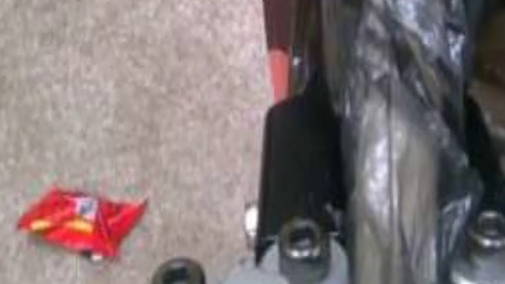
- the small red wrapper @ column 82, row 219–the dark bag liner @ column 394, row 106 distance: 37 cm
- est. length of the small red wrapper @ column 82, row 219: 7 cm
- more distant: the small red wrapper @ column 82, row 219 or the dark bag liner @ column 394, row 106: the small red wrapper
